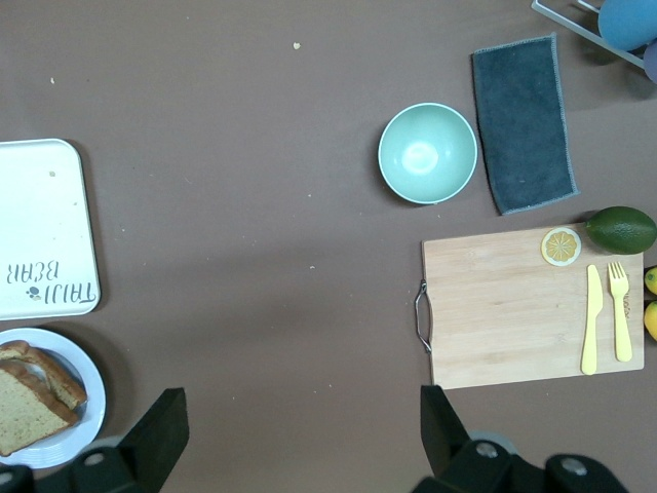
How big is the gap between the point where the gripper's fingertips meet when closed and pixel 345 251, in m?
0.44

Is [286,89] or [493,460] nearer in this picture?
[493,460]

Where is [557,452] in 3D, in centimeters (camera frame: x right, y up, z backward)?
(36.9, -33.2, -63.9)

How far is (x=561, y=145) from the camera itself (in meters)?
0.58

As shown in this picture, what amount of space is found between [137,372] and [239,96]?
0.46m

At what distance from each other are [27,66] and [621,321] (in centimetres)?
95.7

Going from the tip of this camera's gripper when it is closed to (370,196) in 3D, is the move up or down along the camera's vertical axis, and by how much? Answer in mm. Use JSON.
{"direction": "up", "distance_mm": 136}

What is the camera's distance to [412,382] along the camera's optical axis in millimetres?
628

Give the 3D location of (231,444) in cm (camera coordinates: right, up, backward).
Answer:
(-16.2, -32.0, -64.3)

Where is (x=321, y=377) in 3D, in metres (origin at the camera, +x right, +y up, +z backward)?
(-0.014, -0.205, -0.627)

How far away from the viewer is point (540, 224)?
23.40 inches

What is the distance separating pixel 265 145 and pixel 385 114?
7.10 inches

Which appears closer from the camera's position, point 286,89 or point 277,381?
point 286,89

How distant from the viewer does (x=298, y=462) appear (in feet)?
2.12

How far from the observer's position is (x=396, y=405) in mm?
633

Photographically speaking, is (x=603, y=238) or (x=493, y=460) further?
(x=603, y=238)

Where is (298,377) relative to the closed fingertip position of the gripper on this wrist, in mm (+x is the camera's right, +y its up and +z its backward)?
(-41, -145, -463)

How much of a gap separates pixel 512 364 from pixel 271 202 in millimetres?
448

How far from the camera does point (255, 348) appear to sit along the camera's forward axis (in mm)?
621

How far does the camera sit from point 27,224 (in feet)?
1.95

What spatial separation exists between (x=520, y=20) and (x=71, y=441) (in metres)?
0.92

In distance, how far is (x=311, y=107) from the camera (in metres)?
0.57

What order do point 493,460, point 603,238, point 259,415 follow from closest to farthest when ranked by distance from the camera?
point 493,460, point 603,238, point 259,415

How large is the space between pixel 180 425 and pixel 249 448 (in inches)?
22.47

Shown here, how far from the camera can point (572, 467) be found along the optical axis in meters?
0.09

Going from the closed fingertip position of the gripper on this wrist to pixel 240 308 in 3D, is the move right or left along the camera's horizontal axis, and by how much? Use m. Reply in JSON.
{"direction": "left", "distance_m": 0.128}

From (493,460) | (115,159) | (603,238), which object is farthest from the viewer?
(115,159)
